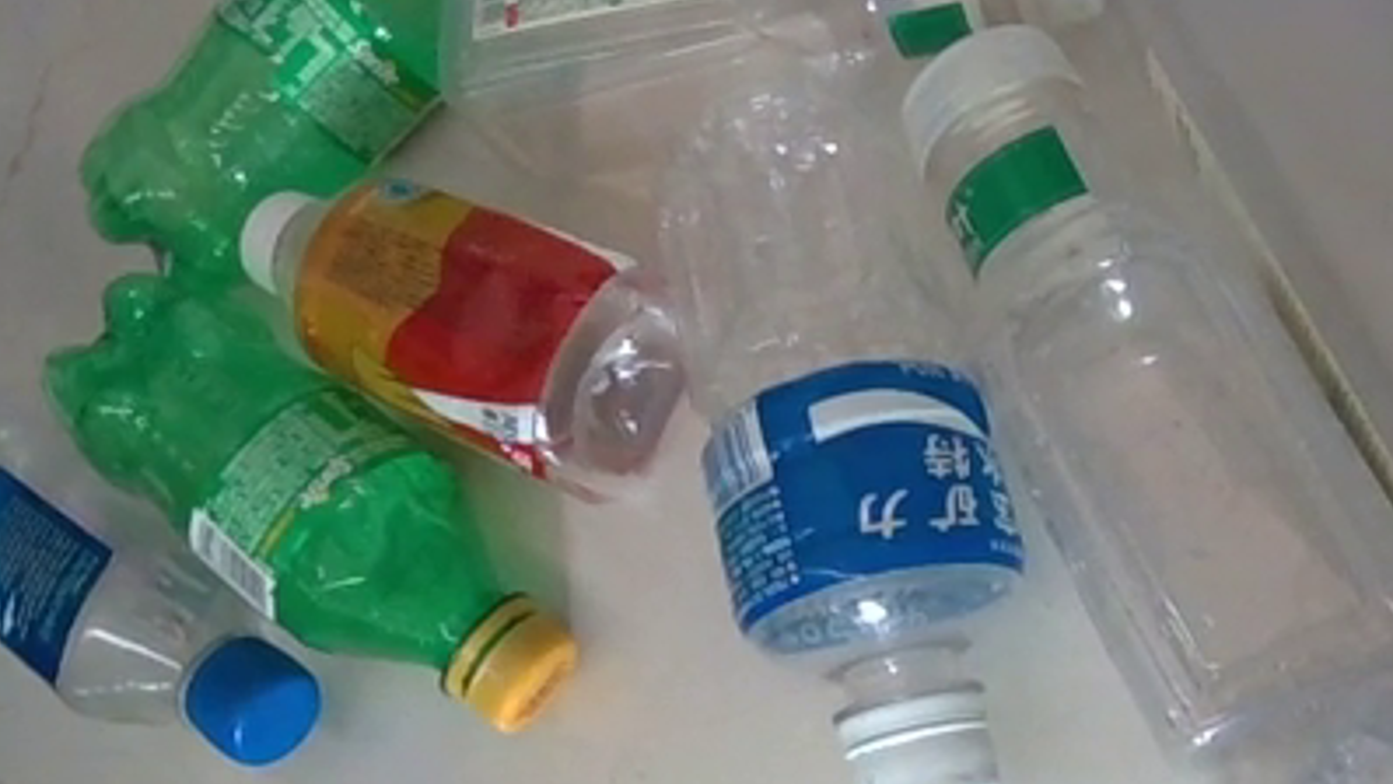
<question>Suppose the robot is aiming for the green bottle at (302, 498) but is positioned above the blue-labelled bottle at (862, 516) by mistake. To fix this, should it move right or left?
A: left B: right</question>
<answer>A</answer>
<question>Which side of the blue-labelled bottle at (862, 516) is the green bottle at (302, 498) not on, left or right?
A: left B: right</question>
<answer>B</answer>
